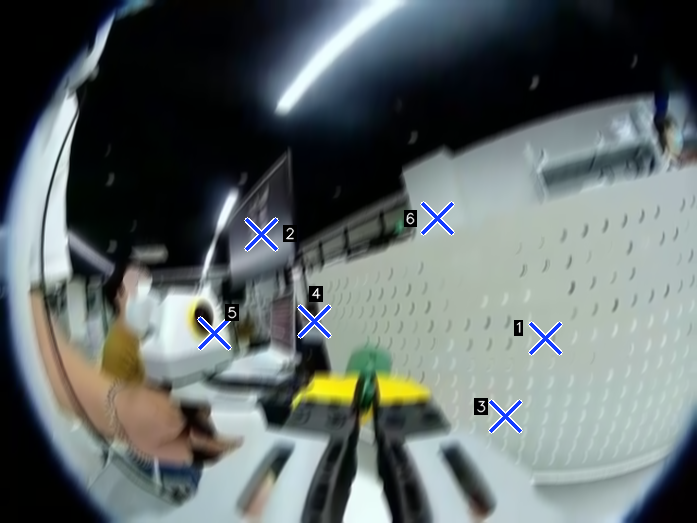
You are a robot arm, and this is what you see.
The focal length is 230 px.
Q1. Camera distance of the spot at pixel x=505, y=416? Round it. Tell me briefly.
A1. It's roughly 0.20 meters from the lens.

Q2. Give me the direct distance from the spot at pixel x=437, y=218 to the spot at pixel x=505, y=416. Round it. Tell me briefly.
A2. Best guess: 2.69 meters.

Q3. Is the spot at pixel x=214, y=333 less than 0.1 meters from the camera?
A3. Nope

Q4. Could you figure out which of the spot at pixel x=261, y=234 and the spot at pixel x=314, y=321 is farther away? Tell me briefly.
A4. Looks like the spot at pixel x=314, y=321.

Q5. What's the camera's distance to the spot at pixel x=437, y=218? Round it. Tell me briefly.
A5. Roughly 2.66 meters.

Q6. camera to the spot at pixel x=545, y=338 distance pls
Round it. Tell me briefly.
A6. Close to 0.18 meters.

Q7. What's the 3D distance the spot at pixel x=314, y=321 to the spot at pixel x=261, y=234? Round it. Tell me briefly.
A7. It's about 2.42 meters.

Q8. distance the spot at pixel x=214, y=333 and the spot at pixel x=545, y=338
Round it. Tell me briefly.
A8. 0.31 meters or so.

